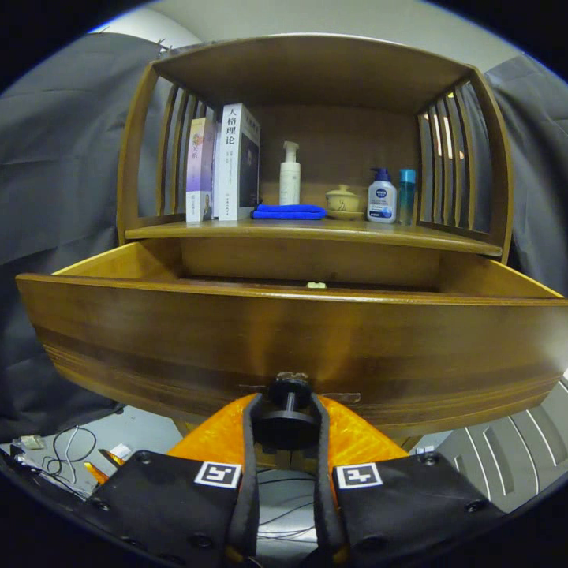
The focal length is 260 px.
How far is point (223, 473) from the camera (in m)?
0.058
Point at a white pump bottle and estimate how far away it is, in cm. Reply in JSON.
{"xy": [289, 176], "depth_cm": 47.8}
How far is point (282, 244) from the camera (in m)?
0.422
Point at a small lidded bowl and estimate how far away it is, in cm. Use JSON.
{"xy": [343, 200], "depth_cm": 47.2}
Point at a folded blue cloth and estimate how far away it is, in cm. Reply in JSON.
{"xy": [289, 211], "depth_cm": 45.2}
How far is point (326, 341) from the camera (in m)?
0.122
